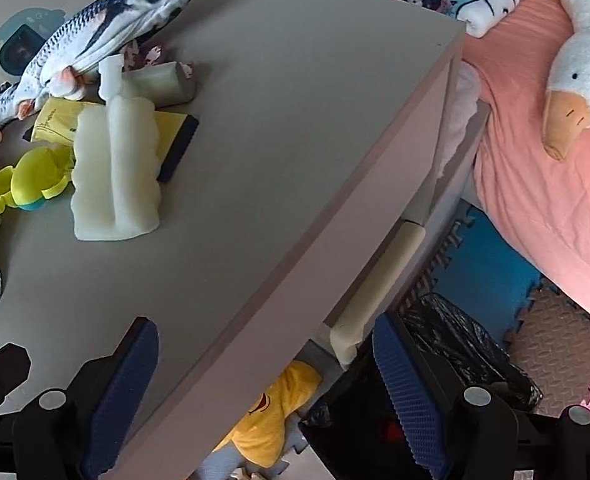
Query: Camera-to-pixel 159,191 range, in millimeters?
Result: 202 mm.
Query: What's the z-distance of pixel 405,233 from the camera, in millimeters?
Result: 513 mm.
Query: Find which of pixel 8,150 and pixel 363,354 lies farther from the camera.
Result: Pixel 363,354.
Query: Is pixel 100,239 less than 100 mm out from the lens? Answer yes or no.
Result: No.
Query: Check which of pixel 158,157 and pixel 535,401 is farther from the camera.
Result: Pixel 535,401.
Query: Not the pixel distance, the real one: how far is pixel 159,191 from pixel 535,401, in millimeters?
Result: 695 mm.
